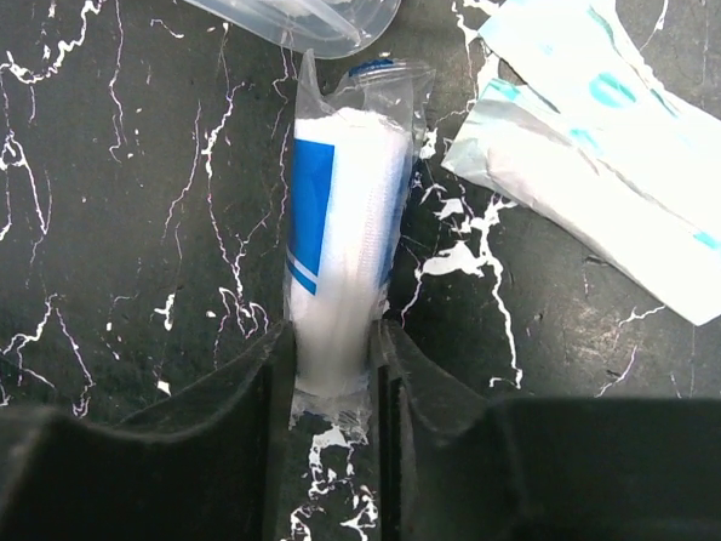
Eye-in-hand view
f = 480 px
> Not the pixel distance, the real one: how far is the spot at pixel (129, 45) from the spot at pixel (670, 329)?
19.9 centimetres
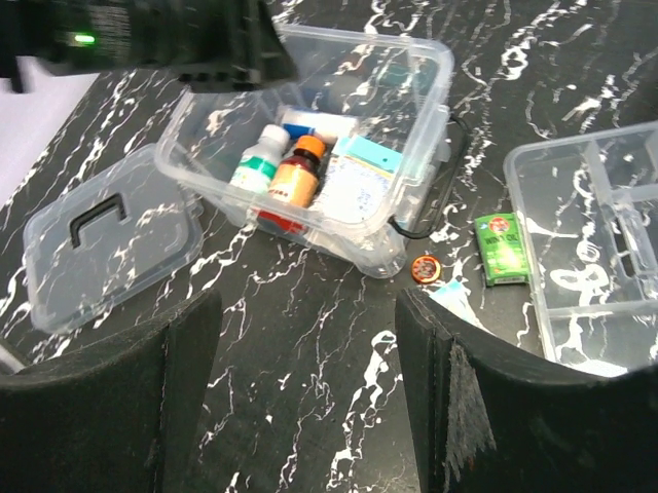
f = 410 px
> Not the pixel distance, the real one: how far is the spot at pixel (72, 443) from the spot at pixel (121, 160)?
51.3 centimetres
